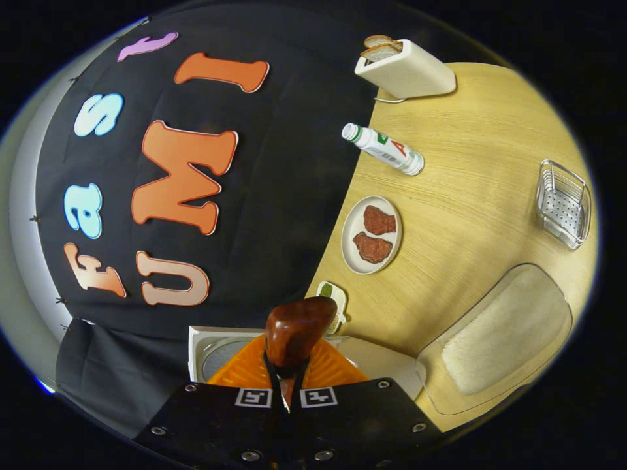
Which is farther from the spot the photo was taken from, point (243, 134) or the wooden spoon at (296, 329)?
Point (243, 134), I'd say.

please estimate depth for point (327, 229)
No need to be exact.
Its depth is about 81 cm.

What's the difference between how far point (249, 217) is and how far point (428, 237) is from the camera? No need to be exact.
Looks like 30 cm.

